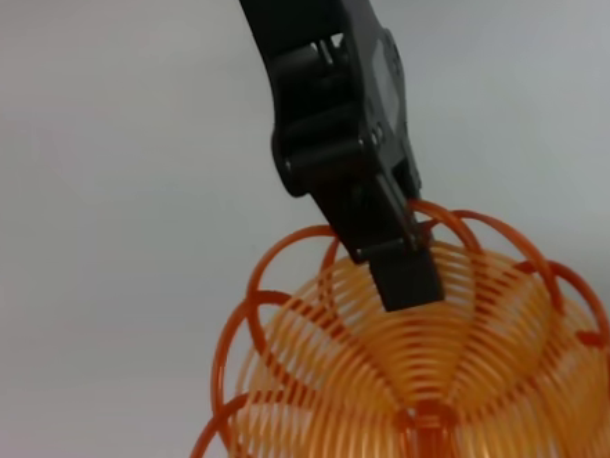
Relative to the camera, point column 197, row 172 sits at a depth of 44.3cm.
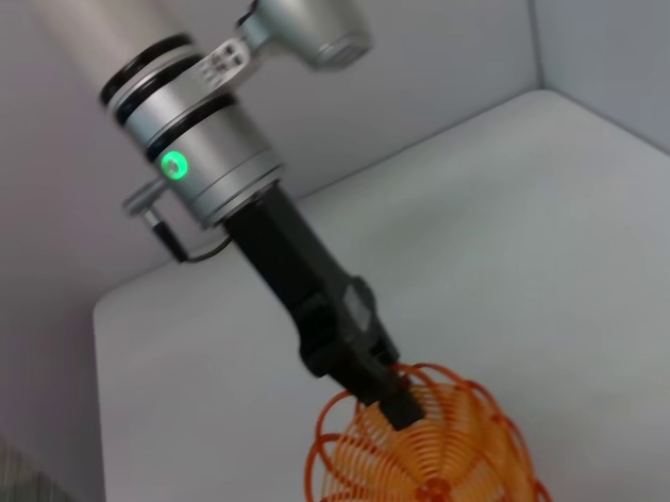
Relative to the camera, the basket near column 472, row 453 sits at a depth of 29.2cm.
